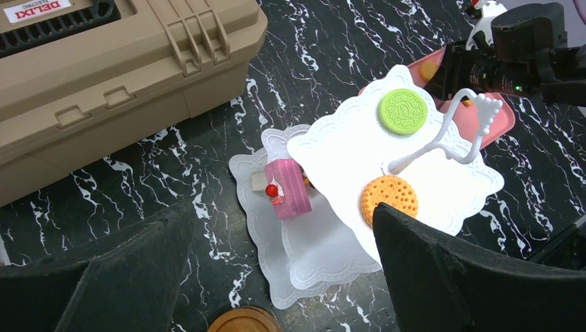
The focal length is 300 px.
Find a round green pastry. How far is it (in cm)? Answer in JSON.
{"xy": [401, 106], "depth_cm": 27.4}
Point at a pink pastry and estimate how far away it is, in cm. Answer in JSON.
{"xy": [285, 188], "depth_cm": 33.1}
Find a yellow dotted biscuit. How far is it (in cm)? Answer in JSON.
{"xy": [389, 189], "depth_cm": 24.9}
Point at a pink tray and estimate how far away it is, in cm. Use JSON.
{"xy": [464, 117], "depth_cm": 61.1}
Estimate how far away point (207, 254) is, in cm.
45.9
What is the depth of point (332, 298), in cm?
47.3
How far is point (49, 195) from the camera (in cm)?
44.3
